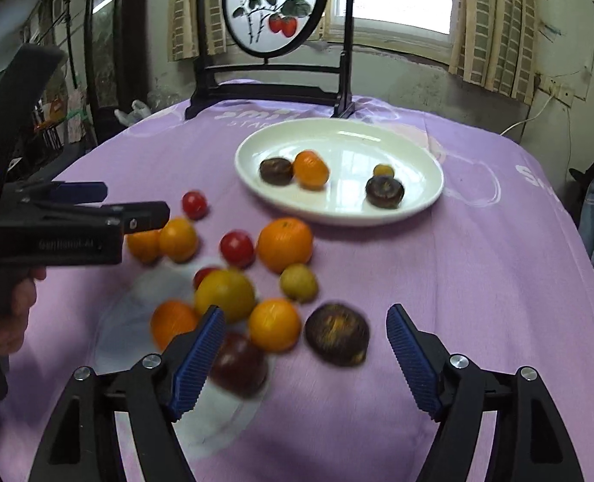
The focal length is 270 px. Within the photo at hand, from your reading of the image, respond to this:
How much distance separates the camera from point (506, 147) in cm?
40.7

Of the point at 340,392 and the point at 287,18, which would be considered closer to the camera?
the point at 340,392

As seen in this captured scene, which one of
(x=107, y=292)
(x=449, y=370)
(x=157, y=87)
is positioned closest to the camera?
(x=449, y=370)

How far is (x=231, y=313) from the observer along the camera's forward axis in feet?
0.525

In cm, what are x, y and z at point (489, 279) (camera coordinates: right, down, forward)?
(18.2, 3.7, 20.2)

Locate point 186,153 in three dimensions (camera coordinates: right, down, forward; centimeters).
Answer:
(-17.7, -13.9, 38.2)

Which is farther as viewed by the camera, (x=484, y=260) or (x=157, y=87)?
(x=157, y=87)

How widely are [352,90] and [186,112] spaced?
2.494 ft

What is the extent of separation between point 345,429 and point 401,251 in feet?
0.540

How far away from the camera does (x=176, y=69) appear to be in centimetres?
119.0

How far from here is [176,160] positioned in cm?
36.8

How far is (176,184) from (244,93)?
1.093ft

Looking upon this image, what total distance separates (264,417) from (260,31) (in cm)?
61.2

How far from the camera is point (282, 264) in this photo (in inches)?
8.12

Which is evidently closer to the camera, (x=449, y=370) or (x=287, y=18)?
(x=449, y=370)

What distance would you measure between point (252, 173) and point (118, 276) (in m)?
0.189

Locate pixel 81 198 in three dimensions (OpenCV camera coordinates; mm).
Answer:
(-187, -36, 170)

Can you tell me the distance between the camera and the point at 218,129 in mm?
439

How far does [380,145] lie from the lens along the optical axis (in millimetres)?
369

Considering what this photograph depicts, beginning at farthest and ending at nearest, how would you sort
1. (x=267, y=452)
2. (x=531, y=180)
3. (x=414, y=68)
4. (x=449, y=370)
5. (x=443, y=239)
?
(x=414, y=68) > (x=531, y=180) > (x=443, y=239) > (x=267, y=452) > (x=449, y=370)

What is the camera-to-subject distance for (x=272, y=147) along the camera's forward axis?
14.20 inches

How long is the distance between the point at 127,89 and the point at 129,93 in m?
0.026

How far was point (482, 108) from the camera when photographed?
780 millimetres
